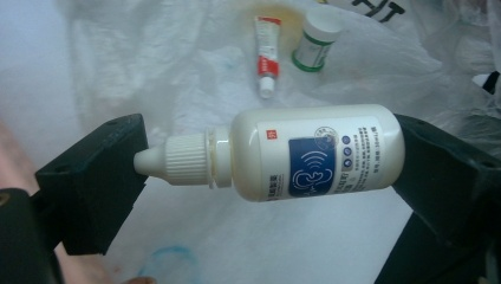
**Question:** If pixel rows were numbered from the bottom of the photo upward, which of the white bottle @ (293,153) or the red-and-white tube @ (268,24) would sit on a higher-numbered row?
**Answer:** the red-and-white tube

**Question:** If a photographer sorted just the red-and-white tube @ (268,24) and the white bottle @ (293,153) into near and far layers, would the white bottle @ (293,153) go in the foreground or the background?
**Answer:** the foreground

